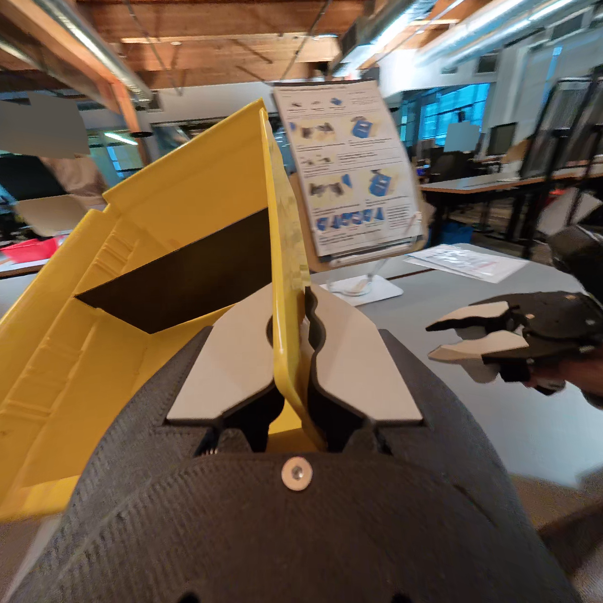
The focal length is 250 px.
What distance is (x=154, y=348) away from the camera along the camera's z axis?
0.253 m

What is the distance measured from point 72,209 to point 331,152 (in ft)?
5.802

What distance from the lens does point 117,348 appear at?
0.764 ft

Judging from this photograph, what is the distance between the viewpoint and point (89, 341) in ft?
0.704

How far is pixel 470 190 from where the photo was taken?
213.7 cm

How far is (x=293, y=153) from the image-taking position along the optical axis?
1.896ft

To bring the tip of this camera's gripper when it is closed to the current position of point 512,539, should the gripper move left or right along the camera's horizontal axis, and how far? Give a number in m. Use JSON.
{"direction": "right", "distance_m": 0.039}

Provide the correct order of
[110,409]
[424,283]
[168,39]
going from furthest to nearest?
[168,39]
[424,283]
[110,409]

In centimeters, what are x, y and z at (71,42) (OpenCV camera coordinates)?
(-312.6, -352.3, 343.8)

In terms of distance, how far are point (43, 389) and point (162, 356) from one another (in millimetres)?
81

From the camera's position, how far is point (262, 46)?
4945mm

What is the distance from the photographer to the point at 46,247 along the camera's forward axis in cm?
166.3

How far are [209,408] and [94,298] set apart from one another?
0.222m

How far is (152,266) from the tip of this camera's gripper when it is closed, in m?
0.140

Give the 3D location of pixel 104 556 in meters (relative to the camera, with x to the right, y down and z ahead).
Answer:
(-0.031, 0.041, 0.040)

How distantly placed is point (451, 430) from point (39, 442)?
23.9cm

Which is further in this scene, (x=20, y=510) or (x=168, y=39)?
(x=168, y=39)

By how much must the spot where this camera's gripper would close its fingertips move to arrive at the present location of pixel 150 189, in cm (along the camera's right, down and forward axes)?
(-17.0, -11.7, 14.3)

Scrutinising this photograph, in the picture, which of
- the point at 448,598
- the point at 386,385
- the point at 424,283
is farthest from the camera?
the point at 424,283

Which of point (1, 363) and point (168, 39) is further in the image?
point (168, 39)

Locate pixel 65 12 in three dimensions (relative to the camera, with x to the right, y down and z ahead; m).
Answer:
(-2.410, -2.945, 2.580)

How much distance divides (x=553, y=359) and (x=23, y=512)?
0.401m

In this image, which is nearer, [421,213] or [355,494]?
[355,494]

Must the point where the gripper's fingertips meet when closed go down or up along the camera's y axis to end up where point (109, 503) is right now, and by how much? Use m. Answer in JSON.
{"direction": "down", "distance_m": 0.049}

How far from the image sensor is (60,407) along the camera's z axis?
18.2 centimetres

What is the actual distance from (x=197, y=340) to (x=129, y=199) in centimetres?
29.0

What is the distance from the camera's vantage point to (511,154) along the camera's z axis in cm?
221.9
